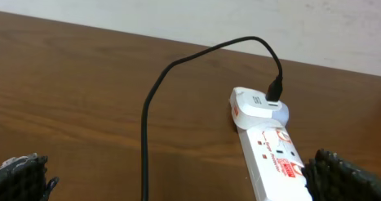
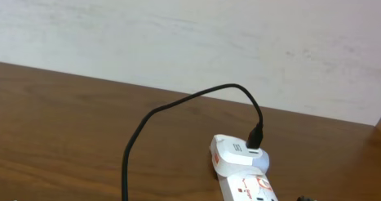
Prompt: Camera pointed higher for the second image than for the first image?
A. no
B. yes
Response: B. yes

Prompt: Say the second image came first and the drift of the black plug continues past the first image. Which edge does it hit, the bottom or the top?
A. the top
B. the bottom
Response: A. the top

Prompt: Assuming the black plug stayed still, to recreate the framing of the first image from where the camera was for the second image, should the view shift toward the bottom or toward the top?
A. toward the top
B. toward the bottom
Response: B. toward the bottom

